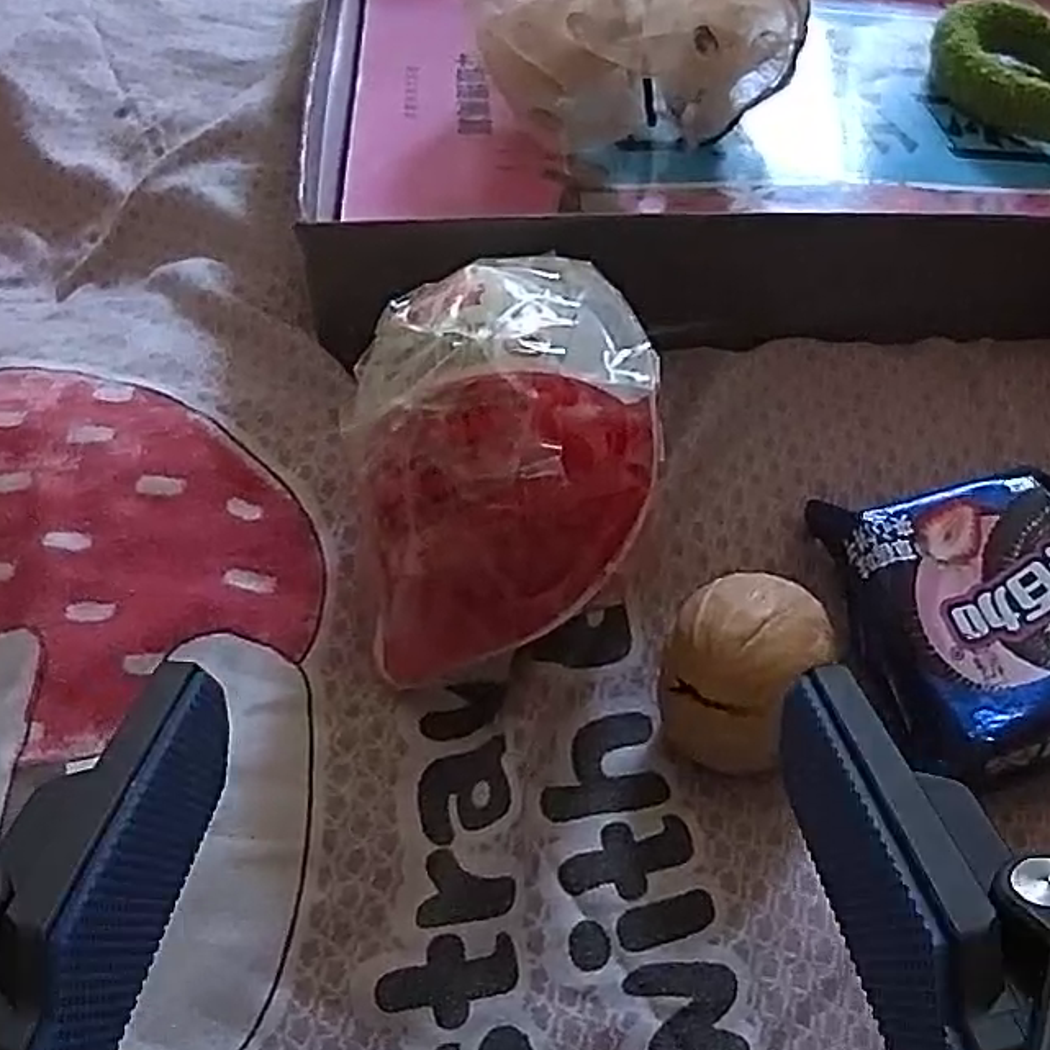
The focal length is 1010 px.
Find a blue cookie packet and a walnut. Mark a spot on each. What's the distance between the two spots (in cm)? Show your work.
Blue cookie packet: pixel (1014, 621), depth ≈ 15.6 cm
Walnut: pixel (747, 670), depth ≈ 14.8 cm
Difference in the image plane ≈ 5.0 cm
Depth difference = 15.6 − 14.8 = 0.8 cm
Total distance = √(difference in the image plane² + depth difference²) = √(5.0² + 0.8²) = 5.1 cm
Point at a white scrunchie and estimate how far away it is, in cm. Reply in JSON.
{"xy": [638, 23], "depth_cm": 22.7}
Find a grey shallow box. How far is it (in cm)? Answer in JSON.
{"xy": [760, 277], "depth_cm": 20.9}
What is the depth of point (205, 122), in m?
0.279
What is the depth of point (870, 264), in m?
0.208
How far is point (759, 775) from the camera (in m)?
0.159
